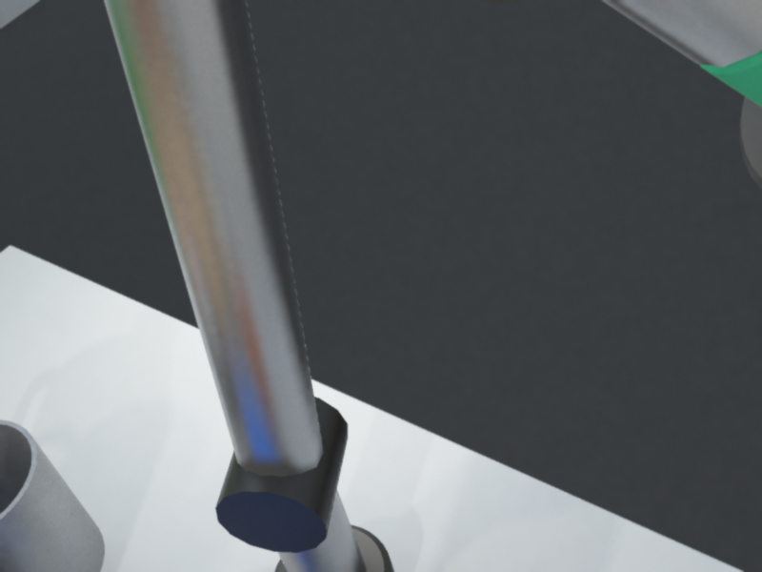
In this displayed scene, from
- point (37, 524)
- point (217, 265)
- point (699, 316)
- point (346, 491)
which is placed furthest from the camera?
point (699, 316)

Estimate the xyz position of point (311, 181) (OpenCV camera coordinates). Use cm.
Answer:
(-15.9, -24.0, 209.4)

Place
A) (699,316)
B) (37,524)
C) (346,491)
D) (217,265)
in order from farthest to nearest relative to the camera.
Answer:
1. (699,316)
2. (346,491)
3. (37,524)
4. (217,265)

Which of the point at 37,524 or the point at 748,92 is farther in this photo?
the point at 37,524

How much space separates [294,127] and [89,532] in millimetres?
1793

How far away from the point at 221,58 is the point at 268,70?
7.625 feet

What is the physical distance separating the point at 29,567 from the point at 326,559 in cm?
18.6

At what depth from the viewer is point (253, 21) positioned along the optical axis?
2.746 m

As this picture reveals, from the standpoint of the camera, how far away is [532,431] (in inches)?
58.24

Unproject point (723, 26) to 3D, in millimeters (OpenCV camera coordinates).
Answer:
(73, -55, 194)

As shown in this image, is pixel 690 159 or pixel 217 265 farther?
pixel 690 159

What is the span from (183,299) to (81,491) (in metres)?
1.270

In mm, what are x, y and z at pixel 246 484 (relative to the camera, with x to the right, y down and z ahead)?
(-60, 89, 406)

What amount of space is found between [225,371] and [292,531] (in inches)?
4.04

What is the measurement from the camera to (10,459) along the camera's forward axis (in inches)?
22.56

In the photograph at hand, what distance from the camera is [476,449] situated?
1.474 m

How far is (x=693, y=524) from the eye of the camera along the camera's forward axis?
1311 mm

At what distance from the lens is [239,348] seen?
13.67 inches

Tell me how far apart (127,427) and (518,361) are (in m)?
1.023

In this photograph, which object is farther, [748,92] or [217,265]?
[217,265]

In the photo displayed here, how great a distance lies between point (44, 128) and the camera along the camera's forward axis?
2506 millimetres

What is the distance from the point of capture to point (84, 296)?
0.780 metres

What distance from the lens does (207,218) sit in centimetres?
30.2
